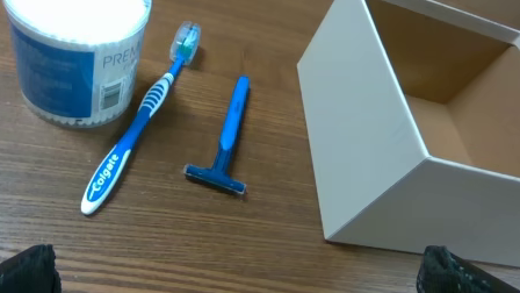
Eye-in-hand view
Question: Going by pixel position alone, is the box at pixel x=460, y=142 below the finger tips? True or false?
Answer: False

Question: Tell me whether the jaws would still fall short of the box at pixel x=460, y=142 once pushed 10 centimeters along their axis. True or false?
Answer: True

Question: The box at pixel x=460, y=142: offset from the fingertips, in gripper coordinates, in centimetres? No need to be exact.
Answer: Right by 22 centimeters, then down by 11 centimeters, then forward by 27 centimeters

